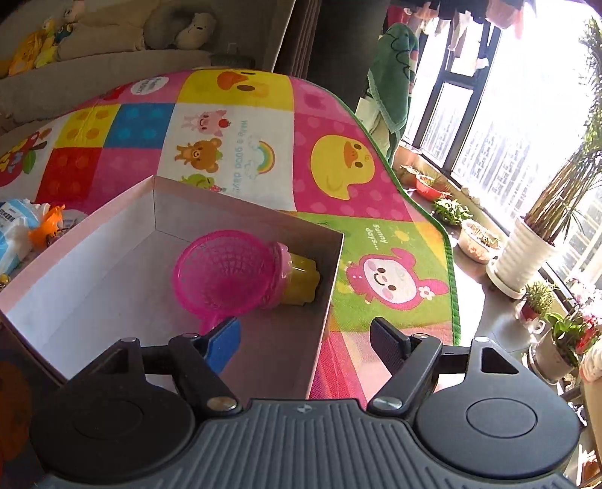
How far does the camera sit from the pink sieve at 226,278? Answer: about 215mm
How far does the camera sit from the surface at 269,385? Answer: about 182mm
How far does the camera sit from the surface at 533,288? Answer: about 1175mm
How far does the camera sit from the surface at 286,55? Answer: about 612mm
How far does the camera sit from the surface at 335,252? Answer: about 238mm
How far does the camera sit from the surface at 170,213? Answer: about 258mm
